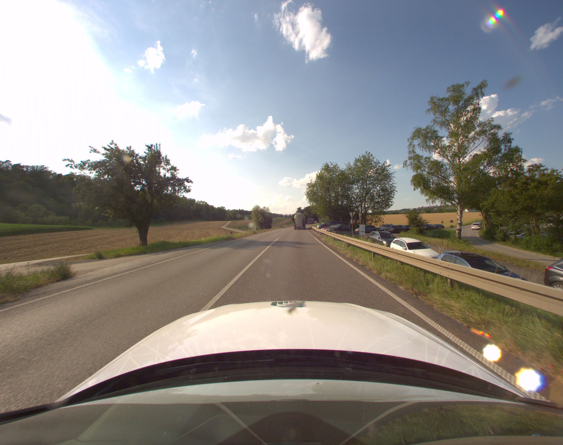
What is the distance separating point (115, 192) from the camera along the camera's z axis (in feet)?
63.6

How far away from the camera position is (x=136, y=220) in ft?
74.7

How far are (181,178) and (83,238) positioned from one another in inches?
2550

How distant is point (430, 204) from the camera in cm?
2117

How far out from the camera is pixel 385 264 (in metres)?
6.53

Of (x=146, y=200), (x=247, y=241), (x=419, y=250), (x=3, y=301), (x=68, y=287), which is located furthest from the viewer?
(x=146, y=200)

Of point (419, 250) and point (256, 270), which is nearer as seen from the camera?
point (256, 270)

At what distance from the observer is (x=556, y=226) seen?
20180 millimetres

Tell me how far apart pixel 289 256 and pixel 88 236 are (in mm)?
87325

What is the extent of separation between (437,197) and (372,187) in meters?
17.4

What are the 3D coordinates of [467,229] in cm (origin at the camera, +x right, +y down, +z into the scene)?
(4530, 201, 5254)

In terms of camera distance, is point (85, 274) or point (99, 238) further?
point (99, 238)

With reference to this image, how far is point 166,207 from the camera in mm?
25190

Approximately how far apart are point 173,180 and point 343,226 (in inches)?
816

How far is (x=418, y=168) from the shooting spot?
21331 mm

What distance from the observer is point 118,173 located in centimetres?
2033

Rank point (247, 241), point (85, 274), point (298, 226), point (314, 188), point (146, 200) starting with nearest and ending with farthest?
point (85, 274), point (247, 241), point (146, 200), point (314, 188), point (298, 226)

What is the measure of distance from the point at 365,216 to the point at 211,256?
38152 mm

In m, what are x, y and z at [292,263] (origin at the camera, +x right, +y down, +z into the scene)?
(0.26, 1.57, 7.91)

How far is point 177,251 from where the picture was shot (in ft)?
45.9

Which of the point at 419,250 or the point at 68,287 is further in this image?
the point at 419,250

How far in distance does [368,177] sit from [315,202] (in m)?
11.5

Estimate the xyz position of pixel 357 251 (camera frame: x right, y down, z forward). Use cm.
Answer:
(355, 148, 1043)
